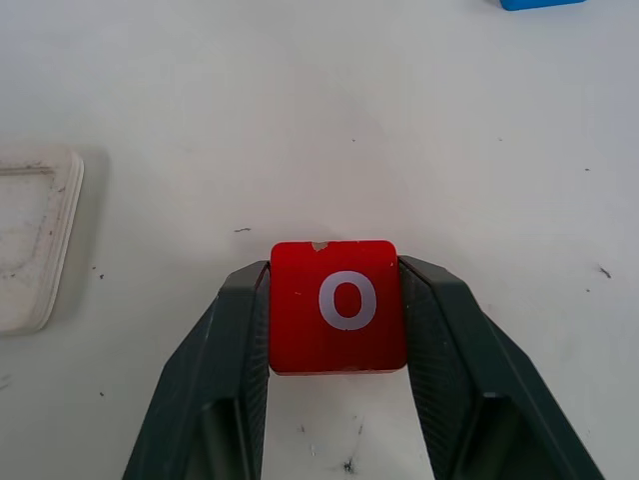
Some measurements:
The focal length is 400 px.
> Range to the tray at (30, 241)?
a: 11.1 cm b: 19.7 cm c: 61.8 cm d: 34.9 cm
a
> Estimate the distance that separates the surface at (364, 159) and the tray at (30, 241).
a: 10.4 cm b: 7.2 cm
a
> Give me the range from the camera to the surface at (314, 459).
a: 14.9 cm b: 9.7 cm
b
> Would you say the surface at (238, 430) sits under 10 cm away from the camera?
a: Yes b: No
a
> Distance of the surface at (364, 159) from camera < 6 cm?
a: Yes b: No
b
> Determine the distance from the surface at (413, 370) to the surface at (528, 318).
a: 19.4 cm b: 4.8 cm c: 9.7 cm d: 2.4 cm
b
> How far from the camera would you say the surface at (386, 273) is?
a: 18.4 cm b: 9.6 cm
b
